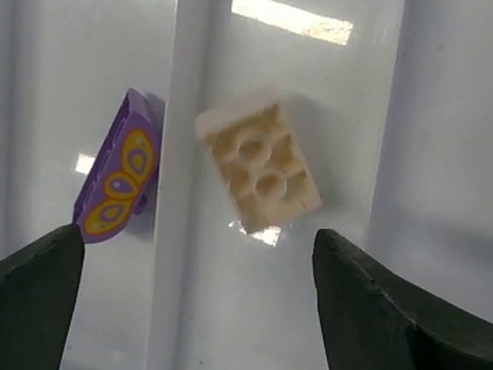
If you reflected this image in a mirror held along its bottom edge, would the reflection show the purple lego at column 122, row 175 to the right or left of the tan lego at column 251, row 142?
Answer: left
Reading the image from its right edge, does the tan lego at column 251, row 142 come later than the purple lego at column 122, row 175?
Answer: no
